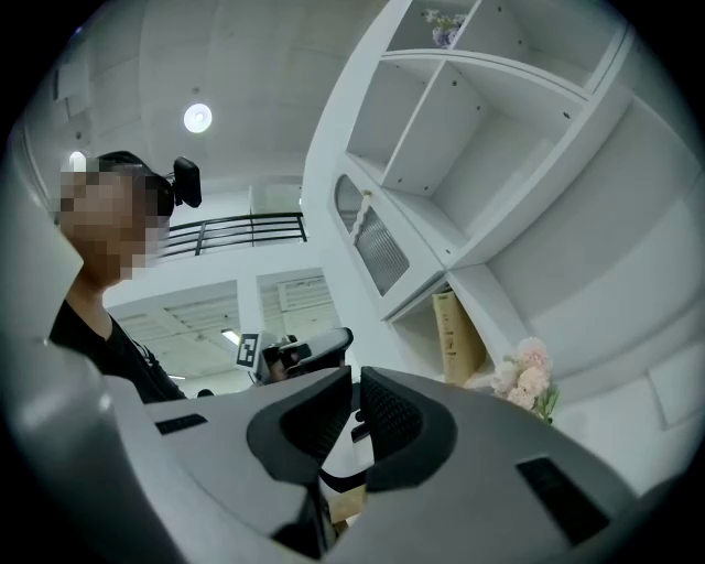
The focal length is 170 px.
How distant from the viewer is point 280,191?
11.419 feet

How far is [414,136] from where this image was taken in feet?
1.124

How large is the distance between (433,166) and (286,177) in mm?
3905

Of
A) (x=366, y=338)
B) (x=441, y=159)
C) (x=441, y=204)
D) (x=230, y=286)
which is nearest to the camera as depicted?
(x=441, y=159)

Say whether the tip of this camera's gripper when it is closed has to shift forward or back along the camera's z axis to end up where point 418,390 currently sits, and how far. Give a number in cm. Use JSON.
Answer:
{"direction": "back", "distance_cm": 3.6}

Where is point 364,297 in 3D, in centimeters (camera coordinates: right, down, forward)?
(7.3, 11.5, 127.3)

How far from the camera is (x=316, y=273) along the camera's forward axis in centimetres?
215.5

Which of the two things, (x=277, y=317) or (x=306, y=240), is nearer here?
(x=306, y=240)

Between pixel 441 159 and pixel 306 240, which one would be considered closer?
pixel 441 159

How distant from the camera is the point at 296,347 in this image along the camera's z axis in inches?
8.46

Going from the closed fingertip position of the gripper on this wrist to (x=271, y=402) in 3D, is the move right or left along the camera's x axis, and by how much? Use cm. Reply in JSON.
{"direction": "left", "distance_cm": 3.0}

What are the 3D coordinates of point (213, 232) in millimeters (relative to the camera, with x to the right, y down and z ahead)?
(-2166, -770, 2033)

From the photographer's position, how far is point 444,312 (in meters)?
0.330

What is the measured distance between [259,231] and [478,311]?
2781 mm

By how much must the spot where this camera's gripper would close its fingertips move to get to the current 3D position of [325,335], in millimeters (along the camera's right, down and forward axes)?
(-32, 18, 110)

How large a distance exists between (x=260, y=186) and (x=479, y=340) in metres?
4.454

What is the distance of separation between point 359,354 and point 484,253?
1434 millimetres

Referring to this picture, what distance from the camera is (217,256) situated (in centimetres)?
165.2

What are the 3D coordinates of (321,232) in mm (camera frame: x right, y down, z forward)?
(-409, -612, 1953)

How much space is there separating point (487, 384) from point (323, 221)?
1914 millimetres

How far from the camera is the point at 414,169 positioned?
440mm

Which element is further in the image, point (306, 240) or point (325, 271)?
point (306, 240)

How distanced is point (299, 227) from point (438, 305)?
270.9cm

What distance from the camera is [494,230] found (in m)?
0.237

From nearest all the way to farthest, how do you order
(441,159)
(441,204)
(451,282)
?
(451,282) → (441,159) → (441,204)

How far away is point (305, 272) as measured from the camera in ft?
6.702

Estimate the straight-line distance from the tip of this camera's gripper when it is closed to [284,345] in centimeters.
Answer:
15.8
